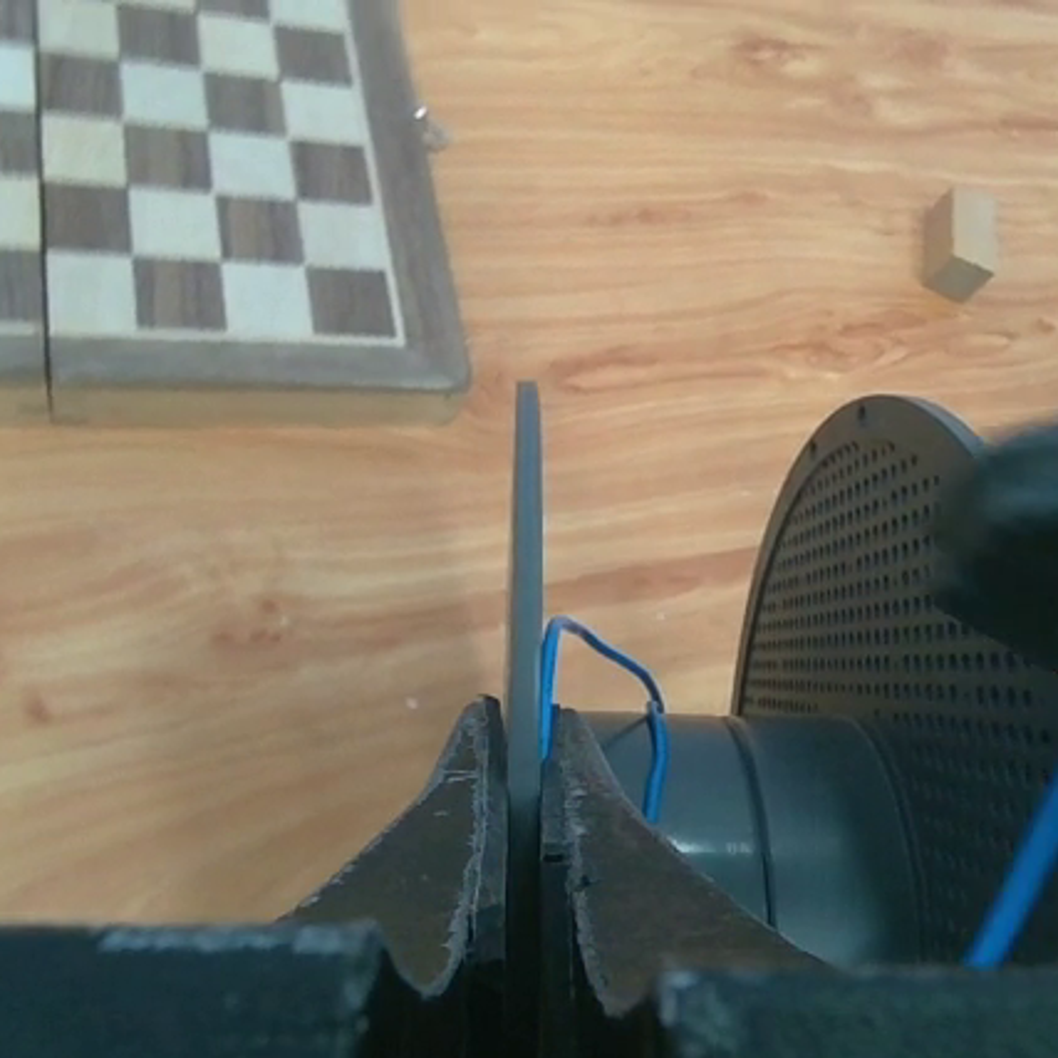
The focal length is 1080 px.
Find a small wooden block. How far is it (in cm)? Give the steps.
Pixel: (960, 221)
Edges: (958, 301), (964, 187)
Size in pixels = sqrt((964 - 958)^2 + (301 - 187)^2) = 114 px
True size: about 5.8 cm
Distance = focal length * true size / size in pixels = 1080 * 5.8 / 114 = 54.9 cm
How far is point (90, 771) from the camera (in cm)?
32.2
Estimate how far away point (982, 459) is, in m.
0.093
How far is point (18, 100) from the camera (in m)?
0.377
